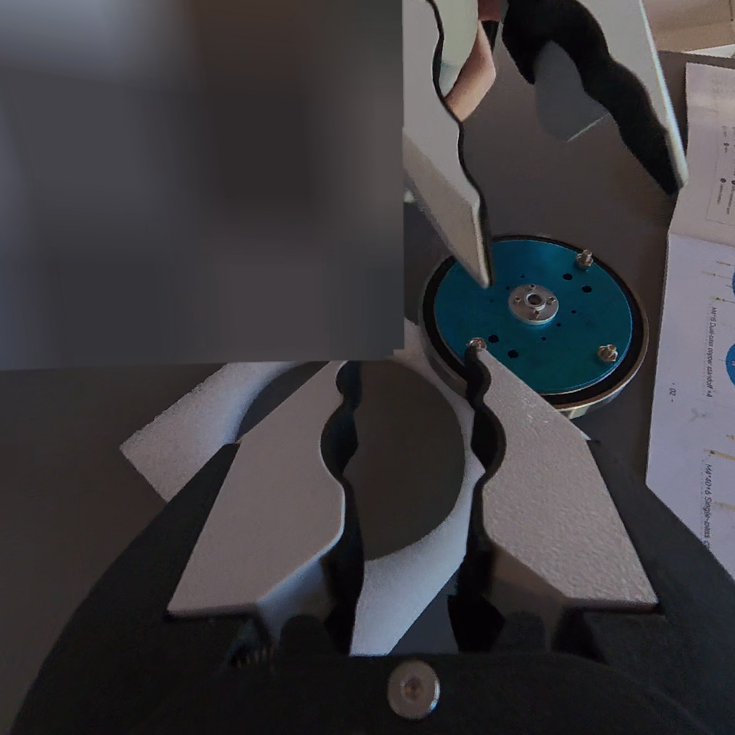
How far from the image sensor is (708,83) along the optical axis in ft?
0.97

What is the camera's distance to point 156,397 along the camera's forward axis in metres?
0.20

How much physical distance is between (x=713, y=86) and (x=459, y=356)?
1.051ft

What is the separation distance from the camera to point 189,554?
73 mm

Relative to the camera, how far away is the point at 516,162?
267mm

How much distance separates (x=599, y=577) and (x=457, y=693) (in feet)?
0.10

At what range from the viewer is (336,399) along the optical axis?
0.354 feet

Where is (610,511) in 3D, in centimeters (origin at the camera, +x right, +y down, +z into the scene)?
(4.4, 2.6, 7.1)

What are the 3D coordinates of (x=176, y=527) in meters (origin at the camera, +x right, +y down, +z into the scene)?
(-0.032, 0.028, 0.078)

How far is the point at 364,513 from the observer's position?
0.16m

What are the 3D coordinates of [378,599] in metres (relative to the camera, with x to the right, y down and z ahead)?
(0.004, 0.077, 0.138)

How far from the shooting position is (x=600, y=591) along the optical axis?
59mm

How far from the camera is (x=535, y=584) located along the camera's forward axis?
61mm

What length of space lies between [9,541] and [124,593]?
142mm

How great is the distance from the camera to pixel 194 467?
0.16 meters

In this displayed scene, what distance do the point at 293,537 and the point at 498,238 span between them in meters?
0.17

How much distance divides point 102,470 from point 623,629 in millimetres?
190

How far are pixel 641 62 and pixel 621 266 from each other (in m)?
0.10
